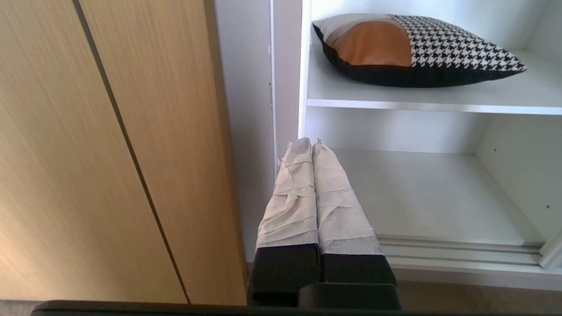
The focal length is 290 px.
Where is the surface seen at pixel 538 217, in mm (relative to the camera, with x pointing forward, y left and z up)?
(847, -764, -164)

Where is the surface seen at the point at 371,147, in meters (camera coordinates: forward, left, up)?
(1.197, -0.380, 0.061)

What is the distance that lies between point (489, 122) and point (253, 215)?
3.298 feet

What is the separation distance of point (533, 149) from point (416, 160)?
355 mm

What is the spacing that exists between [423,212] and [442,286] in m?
0.22

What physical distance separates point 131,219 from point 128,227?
26mm

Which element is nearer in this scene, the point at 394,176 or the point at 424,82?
the point at 424,82

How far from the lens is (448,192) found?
100.2cm

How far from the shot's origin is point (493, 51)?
58.1cm

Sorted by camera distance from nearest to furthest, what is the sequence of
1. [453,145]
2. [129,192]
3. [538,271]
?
[129,192]
[538,271]
[453,145]

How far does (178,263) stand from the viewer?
0.60 meters

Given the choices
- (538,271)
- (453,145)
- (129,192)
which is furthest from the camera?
(453,145)

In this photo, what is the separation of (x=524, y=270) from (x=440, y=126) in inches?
21.69

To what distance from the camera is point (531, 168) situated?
2.868ft

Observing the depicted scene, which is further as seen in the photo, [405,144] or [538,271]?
[405,144]

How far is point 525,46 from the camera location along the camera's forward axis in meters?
0.91

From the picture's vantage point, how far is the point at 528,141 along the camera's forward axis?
2.916 feet

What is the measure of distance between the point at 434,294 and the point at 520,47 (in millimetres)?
819

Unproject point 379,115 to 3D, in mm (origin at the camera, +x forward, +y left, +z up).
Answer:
(1107, -380, 182)

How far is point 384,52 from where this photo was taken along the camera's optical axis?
57.7 cm

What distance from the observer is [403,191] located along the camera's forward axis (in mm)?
1003

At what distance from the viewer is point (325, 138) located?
1.15m
